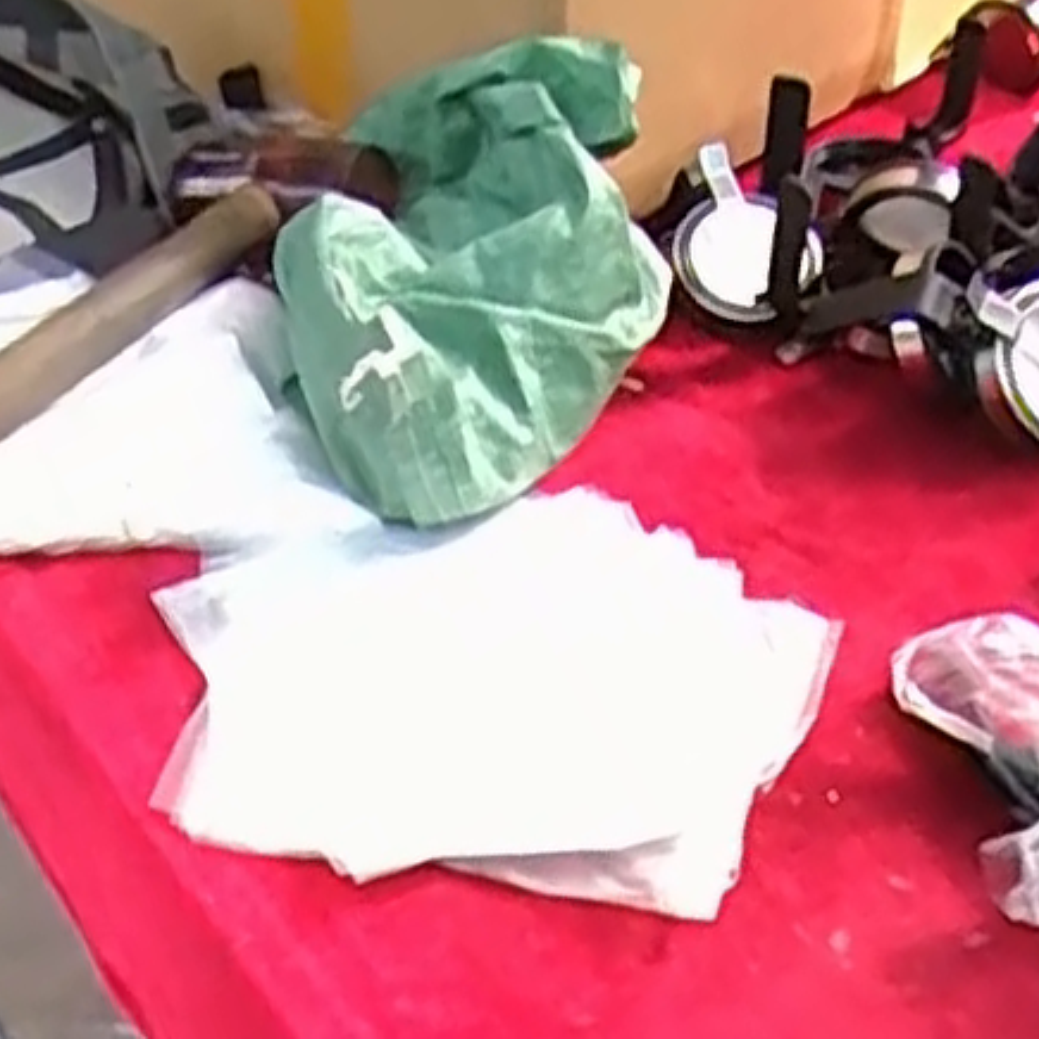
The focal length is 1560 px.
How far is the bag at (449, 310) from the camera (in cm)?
65.5
